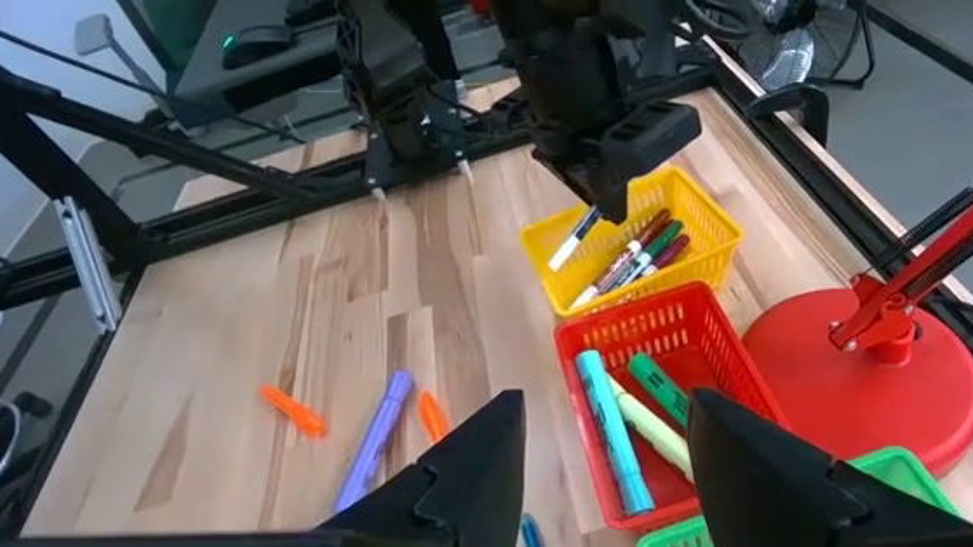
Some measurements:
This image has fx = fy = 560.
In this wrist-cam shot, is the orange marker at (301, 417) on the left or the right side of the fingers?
It's left for the orange marker at (301, 417).
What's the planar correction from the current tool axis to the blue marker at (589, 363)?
Aligning the claw with the blue marker at (589, 363) in the gripper's frame takes 0.9 centimeters to the right and 11.7 centimeters down.
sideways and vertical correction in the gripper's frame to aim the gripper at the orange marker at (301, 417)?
Move the gripper 22.4 centimeters to the left and 18.7 centimeters down.
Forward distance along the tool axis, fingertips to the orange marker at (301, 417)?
Looks like 30.4 centimeters.
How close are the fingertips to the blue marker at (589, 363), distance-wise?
28.7 centimeters.
